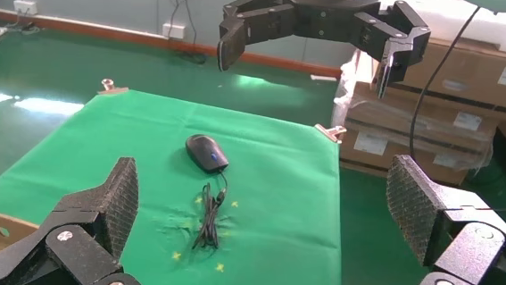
Does the mouse seen at (203, 147) surpass 0.1 metres in width? No
please estimate depth for the mouse seen at (203, 147) 0.724 metres
